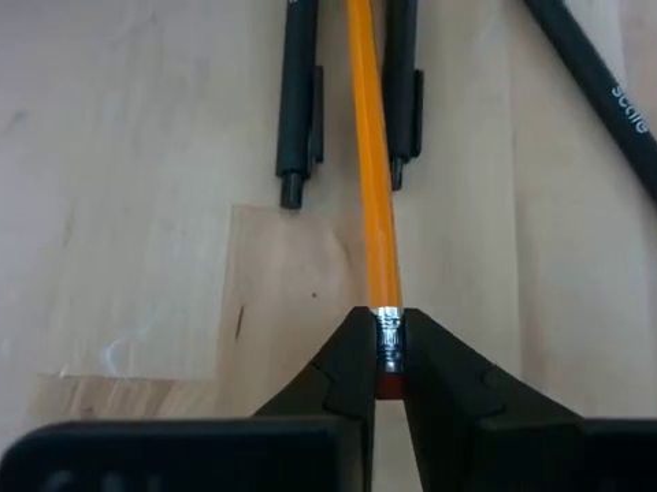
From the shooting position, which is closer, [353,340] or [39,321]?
[353,340]

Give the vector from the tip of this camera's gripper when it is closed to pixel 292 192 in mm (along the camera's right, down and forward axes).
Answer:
(-25, -35, 17)

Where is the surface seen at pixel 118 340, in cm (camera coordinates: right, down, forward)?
(-5.3, 2.4, 11.5)

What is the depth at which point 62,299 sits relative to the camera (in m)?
0.115

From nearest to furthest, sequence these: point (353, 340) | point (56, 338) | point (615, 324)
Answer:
point (353, 340)
point (56, 338)
point (615, 324)

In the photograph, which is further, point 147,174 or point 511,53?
point 511,53

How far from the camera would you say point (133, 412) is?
0.365ft

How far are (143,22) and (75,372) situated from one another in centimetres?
10.1

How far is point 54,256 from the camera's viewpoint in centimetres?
11.7

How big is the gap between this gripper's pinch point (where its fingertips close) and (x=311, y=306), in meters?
0.024

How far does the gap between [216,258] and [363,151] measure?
0.161 feet

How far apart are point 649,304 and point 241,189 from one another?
0.441 feet

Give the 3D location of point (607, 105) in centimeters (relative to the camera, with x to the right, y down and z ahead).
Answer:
(9.4, -4.8, 14.5)

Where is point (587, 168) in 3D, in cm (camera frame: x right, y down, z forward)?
(8.8, -2.6, 14.6)

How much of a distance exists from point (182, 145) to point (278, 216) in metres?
0.034

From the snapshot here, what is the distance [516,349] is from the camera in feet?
0.423

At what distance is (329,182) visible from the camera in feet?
0.433

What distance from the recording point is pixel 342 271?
12.7 centimetres

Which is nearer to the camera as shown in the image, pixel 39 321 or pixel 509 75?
pixel 39 321

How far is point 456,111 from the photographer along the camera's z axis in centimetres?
14.4

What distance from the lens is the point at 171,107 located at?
130 mm

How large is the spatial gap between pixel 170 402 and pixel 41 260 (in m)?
0.049

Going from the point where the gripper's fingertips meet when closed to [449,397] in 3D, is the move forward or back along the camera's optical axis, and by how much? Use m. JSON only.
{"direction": "back", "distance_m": 0.046}

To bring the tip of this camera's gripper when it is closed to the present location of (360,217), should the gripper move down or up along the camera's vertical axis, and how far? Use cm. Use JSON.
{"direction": "up", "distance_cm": 2.8}

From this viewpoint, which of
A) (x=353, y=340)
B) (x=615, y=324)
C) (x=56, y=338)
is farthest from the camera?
(x=615, y=324)

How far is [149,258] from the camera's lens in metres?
0.120

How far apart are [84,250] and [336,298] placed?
6.8cm
